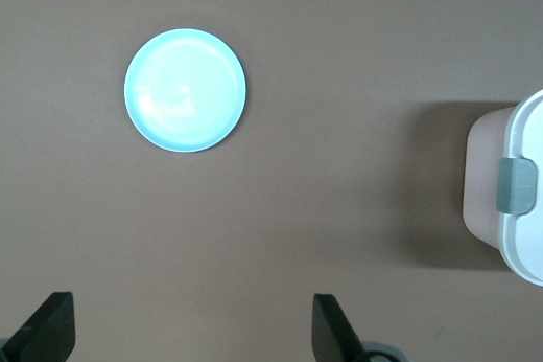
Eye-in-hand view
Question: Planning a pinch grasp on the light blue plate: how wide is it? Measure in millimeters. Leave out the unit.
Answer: 186

